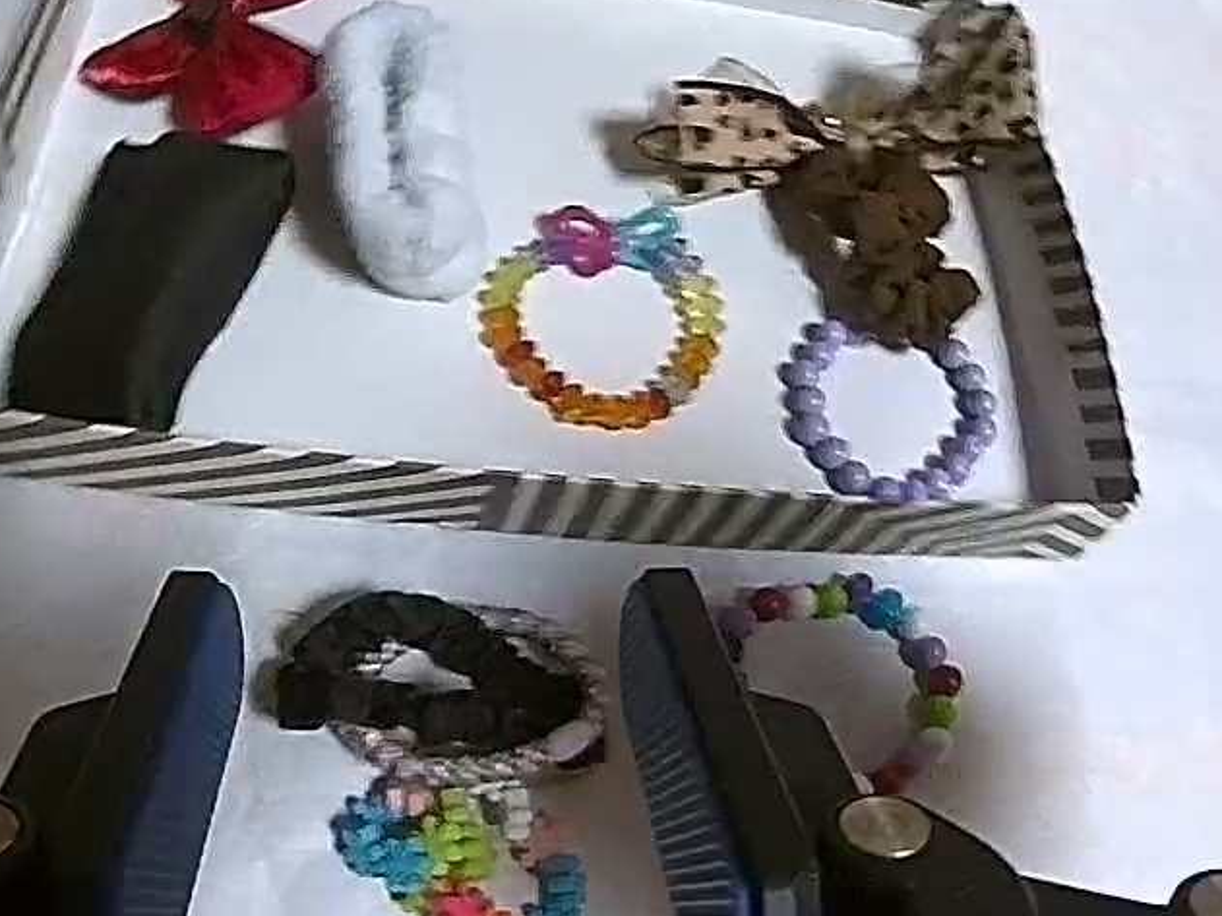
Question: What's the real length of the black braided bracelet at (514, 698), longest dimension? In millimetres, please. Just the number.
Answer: 71

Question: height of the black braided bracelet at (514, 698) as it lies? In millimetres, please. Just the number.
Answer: 16

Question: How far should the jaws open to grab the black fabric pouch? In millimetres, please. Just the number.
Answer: 47

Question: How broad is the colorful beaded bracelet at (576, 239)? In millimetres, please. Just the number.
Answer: 72

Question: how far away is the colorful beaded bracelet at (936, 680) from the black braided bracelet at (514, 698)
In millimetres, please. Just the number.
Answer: 116

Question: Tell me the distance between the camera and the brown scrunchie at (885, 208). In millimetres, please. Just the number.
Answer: 339

